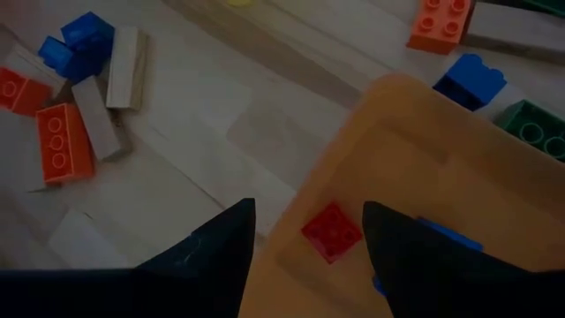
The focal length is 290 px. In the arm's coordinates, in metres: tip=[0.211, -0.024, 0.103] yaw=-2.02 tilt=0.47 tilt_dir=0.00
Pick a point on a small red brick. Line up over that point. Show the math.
Small red brick: pixel (331, 231)
Where the gripper would land: (332, 194)
Error right in the image ~ 0.000 m
Error up in the image ~ -0.025 m
Image right, in the arm's axes = (cos(yaw), sin(yaw)) = (cos(-2.02), sin(-2.02)) = (-0.434, -0.901)
Image up, in the arm's axes = (-sin(yaw), cos(yaw)) = (0.901, -0.434)
Move = error right * image right + error up * image up = 0.000 * (-0.434, -0.901) + (-0.025) * (0.901, -0.434) = (-0.023, 0.011) m
Goal = tip + move = (0.211, -0.024) + (-0.023, 0.011) = (0.188, -0.013) m
Length of the move = sqrt((-0.023)**2 + 0.011**2) = 0.025 m
Lined up before moving (within 0.02 m)? 0.025 >= 0.02, so no
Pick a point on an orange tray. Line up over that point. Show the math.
Orange tray: pixel (441, 159)
Where the gripper would land: (332, 194)
Error right in the image ~ 0.079 m
Error up in the image ~ 0.027 m
Image right, in the arm's axes = (cos(yaw), sin(yaw)) = (cos(-2.02), sin(-2.02)) = (-0.434, -0.901)
Image up, in the arm's axes = (-sin(yaw), cos(yaw)) = (0.901, -0.434)
Move = error right * image right + error up * image up = 0.079 * (-0.434, -0.901) + 0.027 * (0.901, -0.434) = (-0.010, -0.083) m
Goal = tip + move = (0.211, -0.024) + (-0.010, -0.083) = (0.201, -0.107) m
Length of the move = sqrt((-0.010)**2 + (-0.083)**2) = 0.084 m
Lined up before moving (within 0.02 m)? 0.084 >= 0.02, so no
